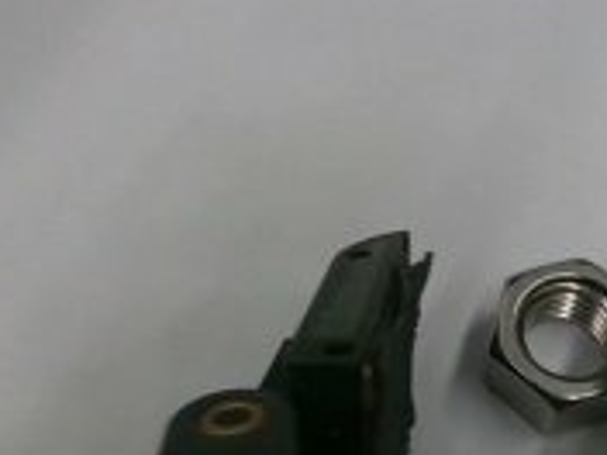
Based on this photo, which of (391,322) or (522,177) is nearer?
(391,322)

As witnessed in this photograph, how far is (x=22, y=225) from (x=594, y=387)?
0.093 m

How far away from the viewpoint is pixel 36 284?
4.95 inches

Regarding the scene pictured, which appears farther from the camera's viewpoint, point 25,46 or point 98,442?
point 25,46

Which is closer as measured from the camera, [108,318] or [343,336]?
[343,336]

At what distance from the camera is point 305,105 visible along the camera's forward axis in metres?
0.139

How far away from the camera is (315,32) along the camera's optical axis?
0.485ft

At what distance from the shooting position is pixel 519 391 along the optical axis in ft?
0.320

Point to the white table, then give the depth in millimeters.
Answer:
(84, 67), 150 millimeters

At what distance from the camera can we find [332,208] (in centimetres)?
12.6

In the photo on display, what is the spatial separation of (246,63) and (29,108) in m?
0.038

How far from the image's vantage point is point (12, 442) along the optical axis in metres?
0.112

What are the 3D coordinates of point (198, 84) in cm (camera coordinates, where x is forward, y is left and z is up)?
(14.4, 1.8, 2.6)

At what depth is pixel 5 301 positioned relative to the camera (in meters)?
0.125

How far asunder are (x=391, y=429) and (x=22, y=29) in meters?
0.115

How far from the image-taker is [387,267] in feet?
0.289

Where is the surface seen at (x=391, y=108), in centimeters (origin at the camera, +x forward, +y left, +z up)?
(13.6, -1.6, 2.1)
